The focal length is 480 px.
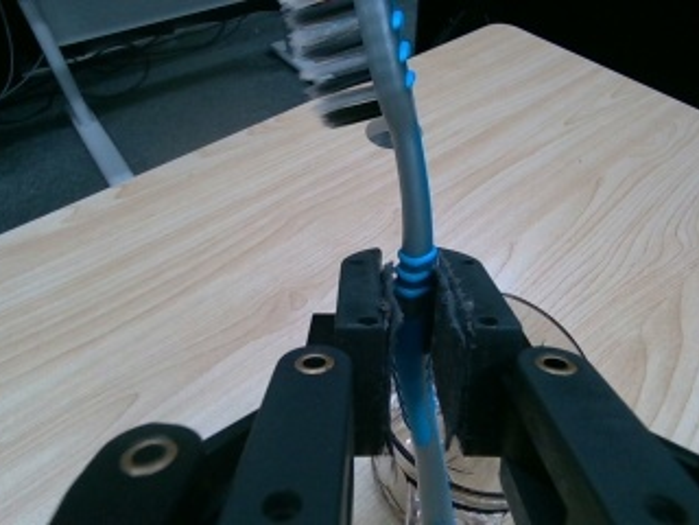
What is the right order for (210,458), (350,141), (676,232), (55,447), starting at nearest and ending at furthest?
1. (210,458)
2. (55,447)
3. (676,232)
4. (350,141)

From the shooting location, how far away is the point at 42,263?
320 millimetres

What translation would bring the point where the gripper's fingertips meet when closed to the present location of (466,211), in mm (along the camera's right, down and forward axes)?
(75, -46, 238)

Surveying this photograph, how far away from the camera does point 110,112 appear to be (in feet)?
5.007

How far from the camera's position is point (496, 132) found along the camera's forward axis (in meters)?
0.412

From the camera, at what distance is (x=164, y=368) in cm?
27.2

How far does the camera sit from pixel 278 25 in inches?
75.28

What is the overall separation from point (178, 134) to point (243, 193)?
1228 millimetres

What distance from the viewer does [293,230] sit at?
33.9 cm

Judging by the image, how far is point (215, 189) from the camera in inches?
14.42

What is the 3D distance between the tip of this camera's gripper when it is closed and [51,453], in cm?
22.7

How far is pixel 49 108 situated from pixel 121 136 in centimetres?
31.6

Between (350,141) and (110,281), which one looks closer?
(110,281)

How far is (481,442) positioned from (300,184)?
309 mm

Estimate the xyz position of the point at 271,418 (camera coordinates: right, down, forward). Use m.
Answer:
(-0.010, 0.020, 0.061)

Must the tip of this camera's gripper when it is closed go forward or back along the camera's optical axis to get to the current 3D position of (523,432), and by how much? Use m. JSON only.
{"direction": "back", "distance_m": 0.042}

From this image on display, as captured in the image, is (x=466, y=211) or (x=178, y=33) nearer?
(x=466, y=211)

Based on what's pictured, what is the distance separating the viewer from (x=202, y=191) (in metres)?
0.365

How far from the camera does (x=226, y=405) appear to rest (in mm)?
258

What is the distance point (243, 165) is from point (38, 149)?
1.351 metres

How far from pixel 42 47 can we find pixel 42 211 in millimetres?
438

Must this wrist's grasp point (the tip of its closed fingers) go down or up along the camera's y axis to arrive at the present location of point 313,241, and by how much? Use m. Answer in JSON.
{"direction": "up", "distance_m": 0.022}

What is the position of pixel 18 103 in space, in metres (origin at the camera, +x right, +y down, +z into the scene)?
(-1.077, -0.516, 1.558)

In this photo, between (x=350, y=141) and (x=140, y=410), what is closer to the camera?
(x=140, y=410)

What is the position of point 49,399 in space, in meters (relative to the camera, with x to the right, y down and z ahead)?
(-0.164, 0.075, 0.261)

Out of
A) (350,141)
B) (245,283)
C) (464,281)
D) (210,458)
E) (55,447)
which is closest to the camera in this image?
(210,458)
